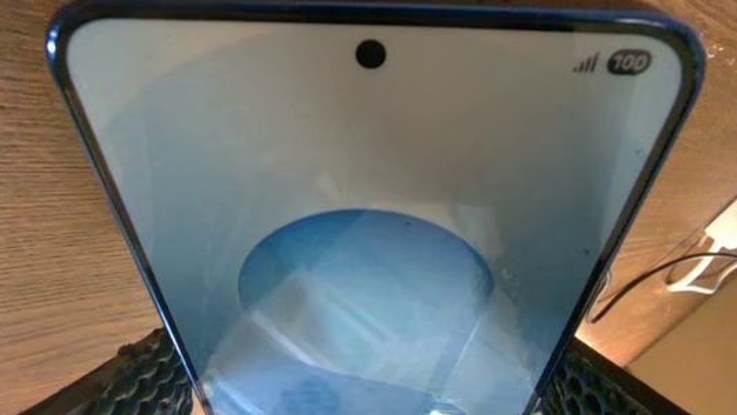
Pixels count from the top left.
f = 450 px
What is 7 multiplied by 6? Seven multiplied by six is 42.
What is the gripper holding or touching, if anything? The gripper appears to be holding a phone between its dark textured fingers.
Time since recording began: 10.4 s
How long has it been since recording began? 10.4 seconds
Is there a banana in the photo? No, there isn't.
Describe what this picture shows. A phone with a blue and grey screen is seen close up above a brown wooden surface, with dark textured gripper fingers at the bottom and some cables off to the right.
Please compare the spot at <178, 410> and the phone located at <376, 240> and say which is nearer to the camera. The phone located at <376, 240> is closer.
